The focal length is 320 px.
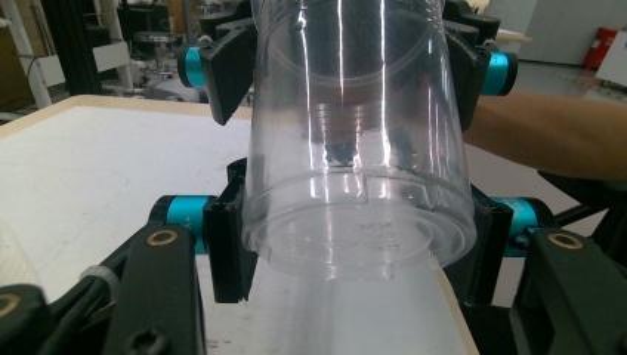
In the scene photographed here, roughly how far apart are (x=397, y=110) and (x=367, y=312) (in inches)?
7.45

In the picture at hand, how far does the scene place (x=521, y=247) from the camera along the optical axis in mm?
82

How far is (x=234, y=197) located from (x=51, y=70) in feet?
7.389

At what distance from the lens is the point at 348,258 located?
88 mm

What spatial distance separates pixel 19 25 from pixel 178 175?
2053mm

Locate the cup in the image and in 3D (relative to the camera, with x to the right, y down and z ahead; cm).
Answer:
[355,148], at (1.0, -0.7, 7.7)

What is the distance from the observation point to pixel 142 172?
36.4 cm

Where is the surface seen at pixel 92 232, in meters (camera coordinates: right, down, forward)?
(-0.189, 0.047, 0.272)

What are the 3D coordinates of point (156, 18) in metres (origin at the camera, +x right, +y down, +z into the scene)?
(-1.585, -1.599, 3.200)

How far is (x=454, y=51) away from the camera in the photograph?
11.4cm

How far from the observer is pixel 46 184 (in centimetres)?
32.8

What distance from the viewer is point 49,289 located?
0.722 feet

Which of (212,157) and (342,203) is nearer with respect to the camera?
(342,203)

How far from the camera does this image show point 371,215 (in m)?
0.076

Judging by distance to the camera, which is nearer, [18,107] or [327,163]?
[327,163]

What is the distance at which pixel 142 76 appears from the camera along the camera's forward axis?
263.0cm

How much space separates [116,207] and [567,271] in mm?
340

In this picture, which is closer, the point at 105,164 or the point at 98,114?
the point at 105,164
